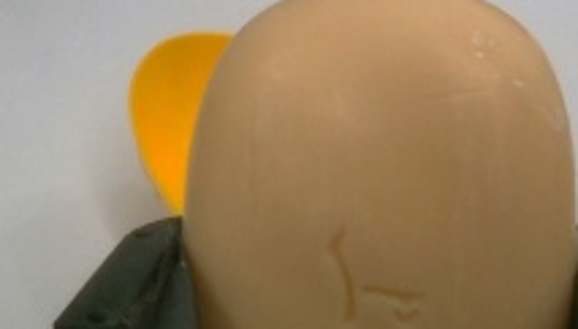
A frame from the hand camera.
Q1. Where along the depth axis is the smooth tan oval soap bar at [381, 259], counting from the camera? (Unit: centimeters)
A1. It's roughly 7.4 cm from the lens.

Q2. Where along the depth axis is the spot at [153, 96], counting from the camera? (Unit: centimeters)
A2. It's roughly 22.5 cm from the lens.

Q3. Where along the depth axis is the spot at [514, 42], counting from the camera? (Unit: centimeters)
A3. It's roughly 7.9 cm from the lens.

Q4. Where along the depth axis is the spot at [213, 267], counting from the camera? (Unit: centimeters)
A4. It's roughly 8.2 cm from the lens.

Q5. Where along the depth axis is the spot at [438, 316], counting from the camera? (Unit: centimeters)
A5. It's roughly 7.4 cm from the lens.

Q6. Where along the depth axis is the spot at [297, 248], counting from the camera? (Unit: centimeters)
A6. It's roughly 7.6 cm from the lens.

